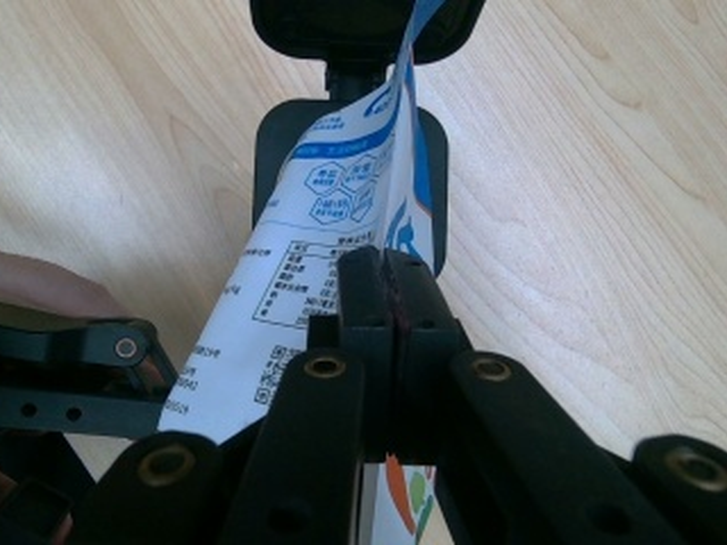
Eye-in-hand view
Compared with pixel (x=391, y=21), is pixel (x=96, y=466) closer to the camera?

no

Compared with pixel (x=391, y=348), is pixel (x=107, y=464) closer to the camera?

no

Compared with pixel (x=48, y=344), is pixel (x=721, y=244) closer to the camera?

no

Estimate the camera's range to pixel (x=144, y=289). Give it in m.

0.253

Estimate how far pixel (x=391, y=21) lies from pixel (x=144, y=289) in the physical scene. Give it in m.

0.180

